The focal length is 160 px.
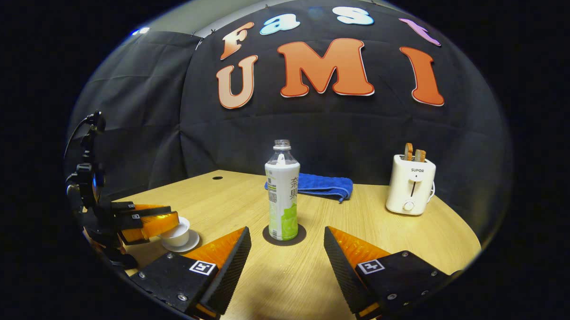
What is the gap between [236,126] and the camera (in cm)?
65.2

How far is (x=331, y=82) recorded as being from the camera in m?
0.434

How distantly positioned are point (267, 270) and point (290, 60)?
699mm

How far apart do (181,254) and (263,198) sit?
1.007ft

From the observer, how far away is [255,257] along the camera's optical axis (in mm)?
204

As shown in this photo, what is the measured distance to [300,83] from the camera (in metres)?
0.481

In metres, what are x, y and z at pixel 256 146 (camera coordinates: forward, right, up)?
(0.638, -0.120, 0.066)

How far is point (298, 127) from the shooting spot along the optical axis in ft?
1.772

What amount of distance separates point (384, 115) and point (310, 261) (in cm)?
48.9

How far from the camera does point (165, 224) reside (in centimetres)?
16.4

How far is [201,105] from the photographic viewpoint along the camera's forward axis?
0.719 meters

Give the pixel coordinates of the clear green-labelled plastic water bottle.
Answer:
[282,197]

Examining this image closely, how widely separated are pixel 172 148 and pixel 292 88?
81.1 cm

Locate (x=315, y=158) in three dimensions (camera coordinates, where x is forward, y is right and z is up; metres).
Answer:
(0.545, 0.111, 0.007)

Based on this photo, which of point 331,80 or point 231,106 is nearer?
point 331,80

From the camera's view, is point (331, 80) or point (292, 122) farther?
point (292, 122)

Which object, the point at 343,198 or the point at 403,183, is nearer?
the point at 403,183

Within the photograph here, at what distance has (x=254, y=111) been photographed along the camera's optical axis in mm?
594
